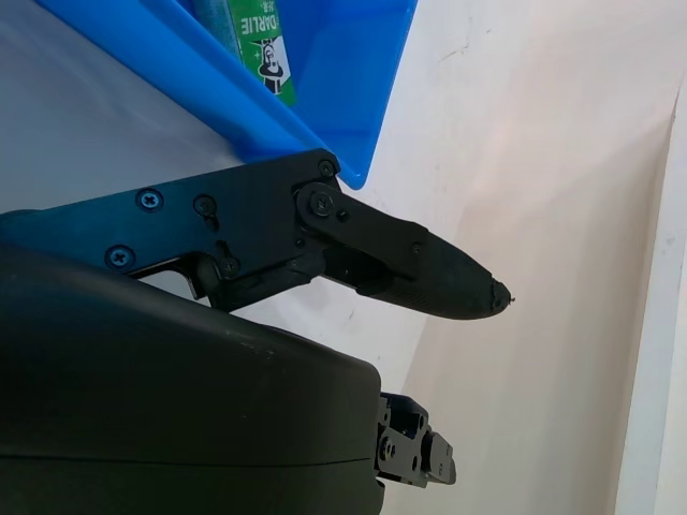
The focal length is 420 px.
1. How far away does point (545,146) sit from the point where this was shot? Measure in meters.
0.797m
2. Need depth of point (393,366) from the camera. Measure in meters.
0.487m
3. Estimate depth: point (580,148). Measure in meters.
0.761m
